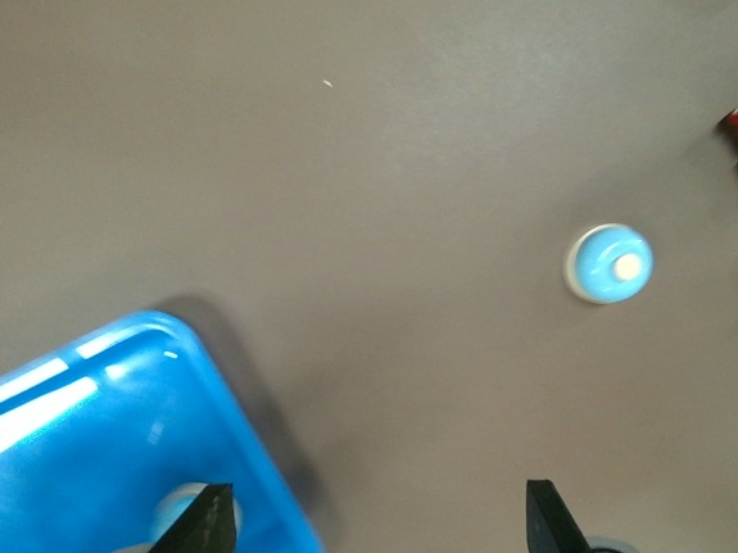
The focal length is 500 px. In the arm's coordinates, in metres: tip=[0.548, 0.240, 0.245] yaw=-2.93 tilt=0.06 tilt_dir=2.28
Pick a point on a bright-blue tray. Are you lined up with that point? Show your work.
Bright-blue tray: pixel (126, 416)
Where the gripper would land: (389, 332)
Offset right in the picture: about -0.216 m
Offset up in the picture: about -0.063 m
Picture right, in the arm's axes = (cos(yaw), sin(yaw)) = (cos(-2.93), sin(-2.93)) = (-0.978, -0.210)
Picture up, in the arm's axes = (-sin(yaw), cos(yaw)) = (0.210, -0.978)
Move = offset right * picture right + offset up * picture up = -0.216 * (-0.978, -0.210) + (-0.063) * (0.210, -0.978) = (0.198, 0.107) m
New position = tip + move = (0.548, 0.240) + (0.198, 0.107) = (0.746, 0.347) m
Length of the move = sqrt(0.198^2 + 0.107^2) = 0.225 m
Lined up (within 0.02 m)? 0.225 >= 0.02, so no
